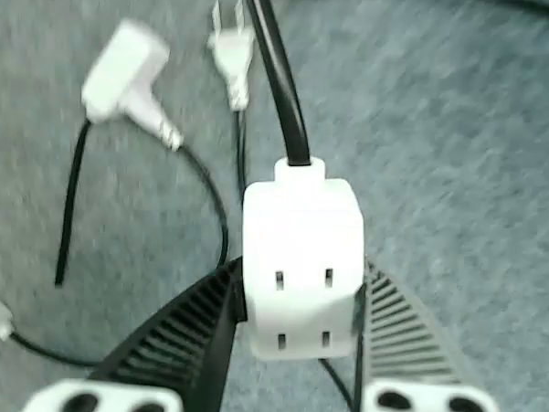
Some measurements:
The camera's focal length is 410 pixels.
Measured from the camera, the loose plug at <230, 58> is 8.7 inches away.
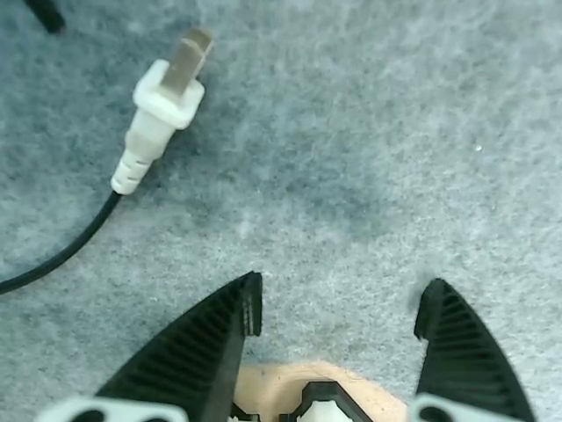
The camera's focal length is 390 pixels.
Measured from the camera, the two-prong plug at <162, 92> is 3.7 inches away.
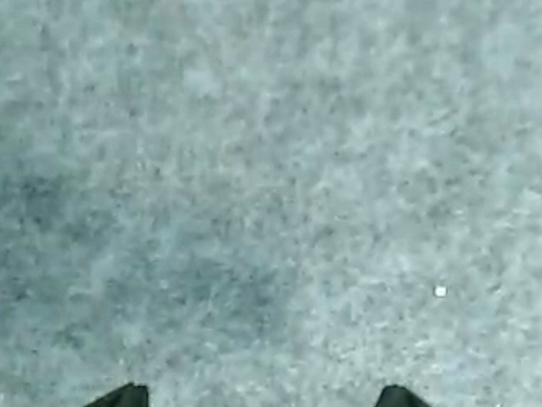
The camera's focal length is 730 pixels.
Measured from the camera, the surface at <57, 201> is 5.3 inches away.
